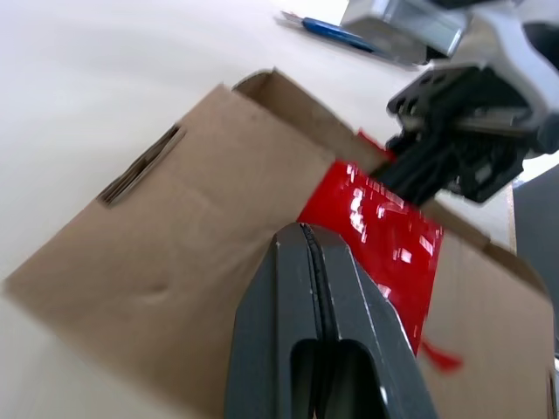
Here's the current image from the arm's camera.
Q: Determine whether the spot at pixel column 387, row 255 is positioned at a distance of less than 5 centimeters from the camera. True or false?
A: false
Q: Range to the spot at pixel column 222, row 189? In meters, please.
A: 0.104 meters
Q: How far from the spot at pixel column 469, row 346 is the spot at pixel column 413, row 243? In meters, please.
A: 0.035 meters
